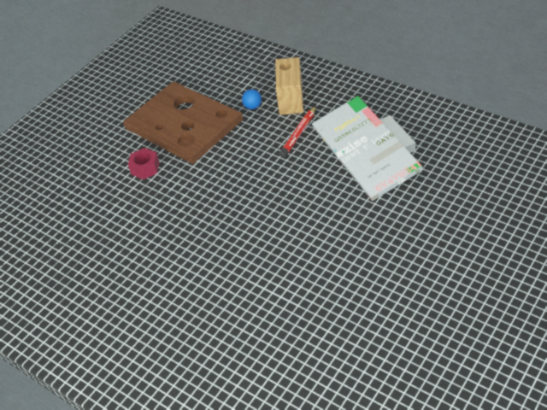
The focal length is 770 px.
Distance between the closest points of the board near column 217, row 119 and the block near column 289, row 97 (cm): 6 cm
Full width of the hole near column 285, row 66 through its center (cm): 2 cm
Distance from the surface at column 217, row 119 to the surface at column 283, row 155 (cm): 13 cm
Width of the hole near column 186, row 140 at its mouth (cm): 3 cm
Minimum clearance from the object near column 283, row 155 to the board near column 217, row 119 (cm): 9 cm
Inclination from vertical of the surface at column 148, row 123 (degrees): 90°
